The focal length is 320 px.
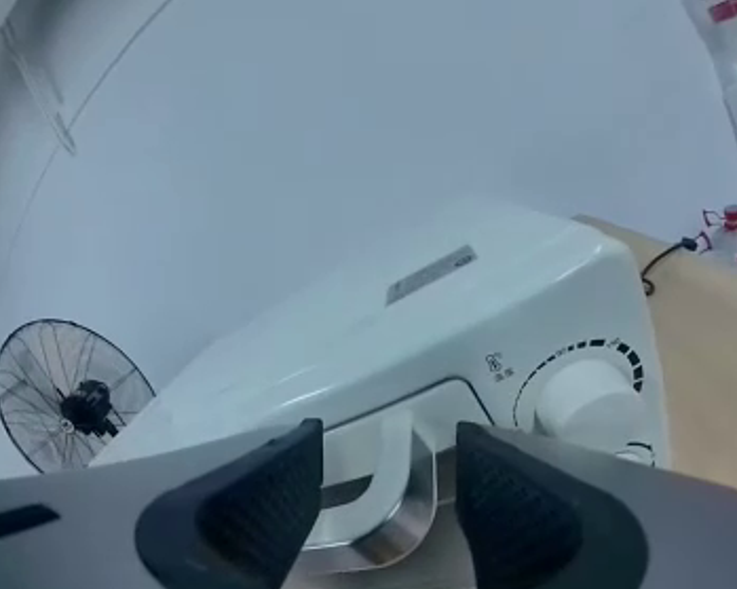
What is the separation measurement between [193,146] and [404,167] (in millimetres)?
753

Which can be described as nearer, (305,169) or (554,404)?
(554,404)

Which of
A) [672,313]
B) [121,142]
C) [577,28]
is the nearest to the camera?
[672,313]

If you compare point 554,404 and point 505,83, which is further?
point 505,83

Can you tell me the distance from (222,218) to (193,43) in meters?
0.649

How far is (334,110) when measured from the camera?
87.6 cm

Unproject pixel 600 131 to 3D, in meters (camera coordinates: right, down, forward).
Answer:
(0.711, -0.488, 0.761)

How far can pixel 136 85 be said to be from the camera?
3.031 ft

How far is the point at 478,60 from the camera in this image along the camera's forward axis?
0.753 metres

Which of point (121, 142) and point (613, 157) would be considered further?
point (121, 142)

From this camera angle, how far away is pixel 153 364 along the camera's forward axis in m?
1.398

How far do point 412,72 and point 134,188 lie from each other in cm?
113.9

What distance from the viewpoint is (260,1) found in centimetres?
76.7

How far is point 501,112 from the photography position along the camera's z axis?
0.800 m

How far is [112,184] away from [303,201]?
882mm

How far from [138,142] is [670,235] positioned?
1989 millimetres

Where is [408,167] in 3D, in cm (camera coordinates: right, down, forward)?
(12.1, -38.3, 90.9)

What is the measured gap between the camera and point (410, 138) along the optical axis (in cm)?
87.4

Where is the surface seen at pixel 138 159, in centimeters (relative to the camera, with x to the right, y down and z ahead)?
(-91.1, -51.4, 103.1)

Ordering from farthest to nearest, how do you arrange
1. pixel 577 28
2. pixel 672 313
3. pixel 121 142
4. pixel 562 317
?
1. pixel 121 142
2. pixel 577 28
3. pixel 672 313
4. pixel 562 317

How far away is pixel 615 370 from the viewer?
0.320 feet

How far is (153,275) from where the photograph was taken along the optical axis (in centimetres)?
120.7

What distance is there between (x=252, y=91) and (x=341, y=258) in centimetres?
63.1
